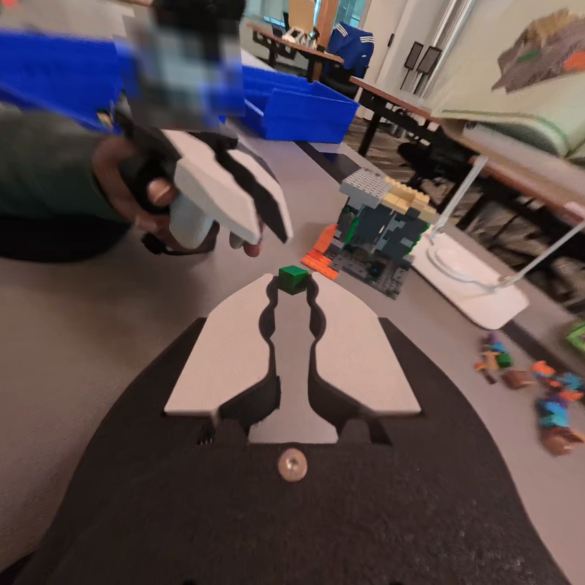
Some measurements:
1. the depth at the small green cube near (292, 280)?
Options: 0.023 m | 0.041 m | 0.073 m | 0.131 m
0.131 m
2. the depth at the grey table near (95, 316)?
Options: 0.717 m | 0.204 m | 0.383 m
0.204 m
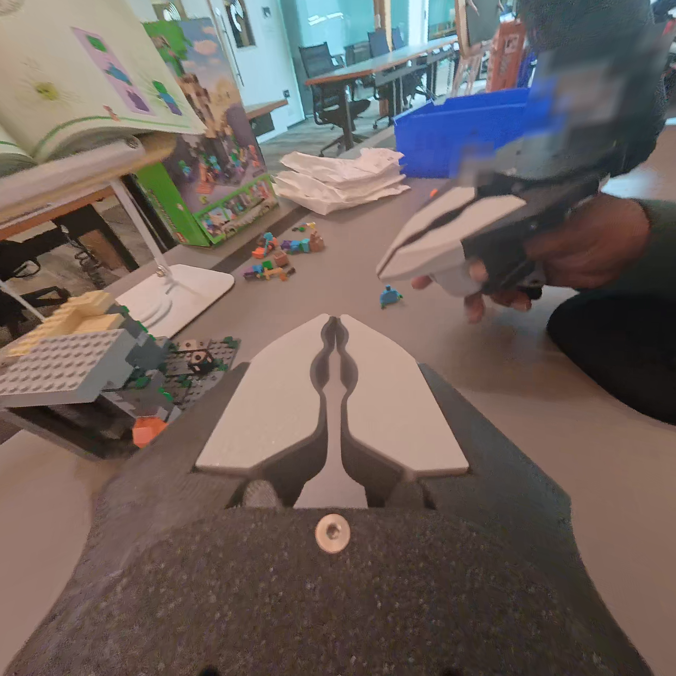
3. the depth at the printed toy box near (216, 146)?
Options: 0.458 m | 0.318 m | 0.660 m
0.458 m
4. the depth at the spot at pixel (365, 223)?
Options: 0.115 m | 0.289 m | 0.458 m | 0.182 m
0.458 m
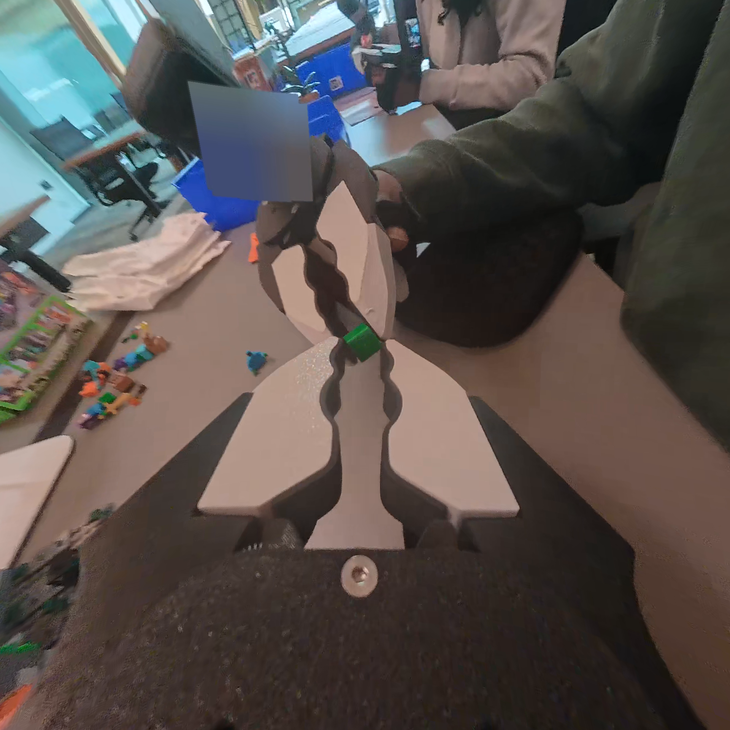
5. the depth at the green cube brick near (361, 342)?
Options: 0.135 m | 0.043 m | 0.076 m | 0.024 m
0.135 m
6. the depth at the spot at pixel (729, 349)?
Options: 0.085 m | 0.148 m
0.148 m
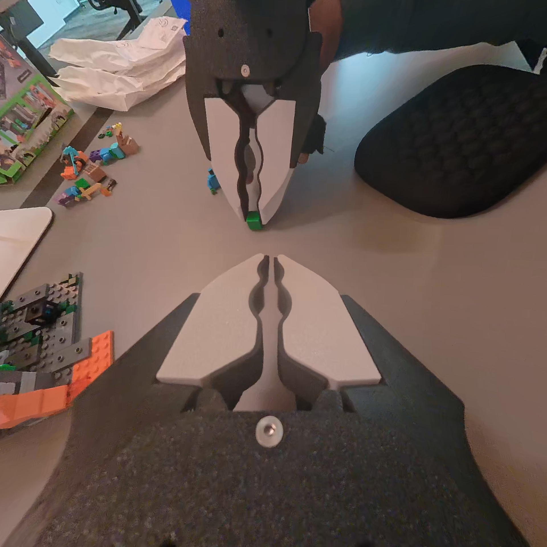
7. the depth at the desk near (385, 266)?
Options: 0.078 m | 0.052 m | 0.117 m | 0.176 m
0.176 m
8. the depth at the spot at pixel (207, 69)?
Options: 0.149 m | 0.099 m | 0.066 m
0.149 m
